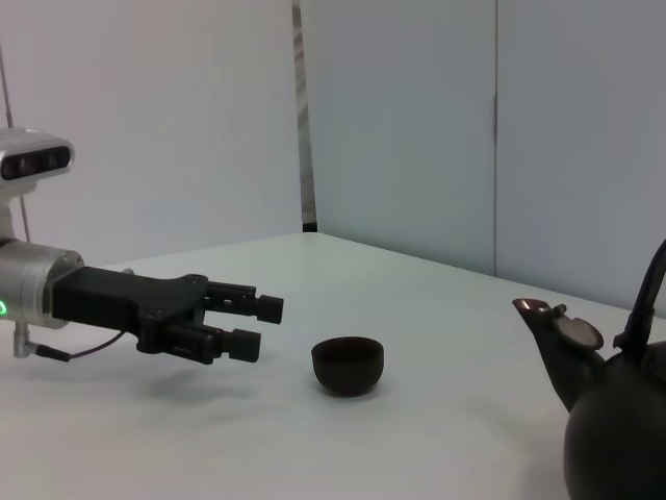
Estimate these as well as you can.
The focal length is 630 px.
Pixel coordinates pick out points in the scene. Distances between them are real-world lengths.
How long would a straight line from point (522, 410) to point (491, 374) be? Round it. 2 in
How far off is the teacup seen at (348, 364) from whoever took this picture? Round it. 17 in
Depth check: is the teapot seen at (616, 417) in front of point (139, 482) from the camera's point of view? yes
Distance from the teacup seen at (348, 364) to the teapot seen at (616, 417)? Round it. 8 in
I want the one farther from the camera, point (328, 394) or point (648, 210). point (648, 210)
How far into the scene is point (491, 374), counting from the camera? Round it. 18 in
